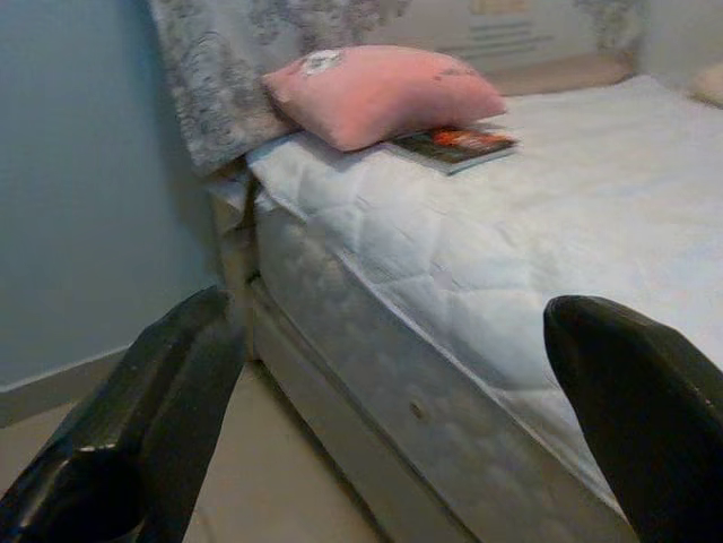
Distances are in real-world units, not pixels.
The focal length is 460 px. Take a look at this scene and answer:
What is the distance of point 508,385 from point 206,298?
366mm

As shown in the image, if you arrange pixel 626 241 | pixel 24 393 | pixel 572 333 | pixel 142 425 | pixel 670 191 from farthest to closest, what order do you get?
pixel 24 393, pixel 670 191, pixel 626 241, pixel 572 333, pixel 142 425

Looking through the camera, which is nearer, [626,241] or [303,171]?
[626,241]

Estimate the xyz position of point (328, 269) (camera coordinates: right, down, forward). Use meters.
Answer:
(-0.044, 0.004, 0.661)

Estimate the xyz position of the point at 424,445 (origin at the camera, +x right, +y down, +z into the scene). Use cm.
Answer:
(7.3, 19.9, 51.5)

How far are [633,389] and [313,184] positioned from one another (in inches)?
26.19

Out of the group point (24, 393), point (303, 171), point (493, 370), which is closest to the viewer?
point (493, 370)

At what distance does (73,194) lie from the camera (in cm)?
88.2

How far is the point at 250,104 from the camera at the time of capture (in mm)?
822

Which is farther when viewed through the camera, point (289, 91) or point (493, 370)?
point (289, 91)

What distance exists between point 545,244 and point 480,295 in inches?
4.26

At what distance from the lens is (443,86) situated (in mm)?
801

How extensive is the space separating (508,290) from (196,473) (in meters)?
0.415

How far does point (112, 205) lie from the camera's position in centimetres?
92.6

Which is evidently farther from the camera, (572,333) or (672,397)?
(572,333)

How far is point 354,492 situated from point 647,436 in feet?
2.848

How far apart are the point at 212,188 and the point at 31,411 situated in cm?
65.5

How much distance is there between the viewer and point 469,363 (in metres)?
0.433

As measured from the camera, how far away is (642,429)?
7.3 cm

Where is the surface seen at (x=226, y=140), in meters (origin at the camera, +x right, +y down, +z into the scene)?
(-0.230, -0.219, 0.798)

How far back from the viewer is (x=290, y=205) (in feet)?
2.421

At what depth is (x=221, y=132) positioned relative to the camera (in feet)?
2.602

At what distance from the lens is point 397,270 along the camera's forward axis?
52.5 cm
